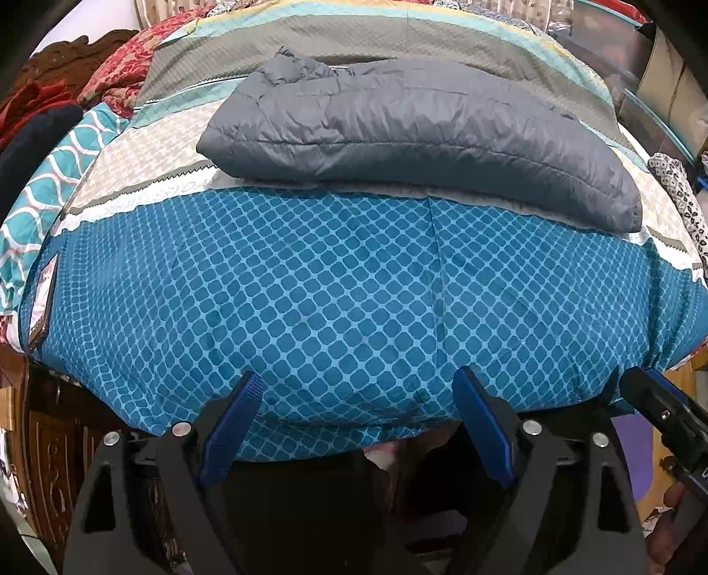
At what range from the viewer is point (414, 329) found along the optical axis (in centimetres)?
16.9

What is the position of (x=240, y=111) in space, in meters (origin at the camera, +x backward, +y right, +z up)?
(-0.184, -0.103, 0.171)

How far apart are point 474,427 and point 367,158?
0.193 metres

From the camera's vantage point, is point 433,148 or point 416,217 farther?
point 416,217

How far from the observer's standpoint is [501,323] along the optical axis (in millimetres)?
168

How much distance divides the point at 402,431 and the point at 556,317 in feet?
0.512

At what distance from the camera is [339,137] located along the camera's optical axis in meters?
0.184

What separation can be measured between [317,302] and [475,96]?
21.2cm

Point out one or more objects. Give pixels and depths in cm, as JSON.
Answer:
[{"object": "jacket", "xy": [416, 133], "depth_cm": 17.2}, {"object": "bed", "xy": [310, 283], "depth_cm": 18.6}]

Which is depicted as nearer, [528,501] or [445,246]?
[528,501]

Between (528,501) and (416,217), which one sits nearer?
(528,501)

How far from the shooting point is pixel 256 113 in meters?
0.183

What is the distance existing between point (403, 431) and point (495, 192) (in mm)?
225

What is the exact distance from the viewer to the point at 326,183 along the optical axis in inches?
8.74

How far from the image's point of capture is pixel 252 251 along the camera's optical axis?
0.650 ft

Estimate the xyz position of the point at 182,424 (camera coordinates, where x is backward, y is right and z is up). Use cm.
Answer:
(-6.7, -5.5, -3.9)

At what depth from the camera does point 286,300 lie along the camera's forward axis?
179mm

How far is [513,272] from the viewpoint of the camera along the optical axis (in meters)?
0.187
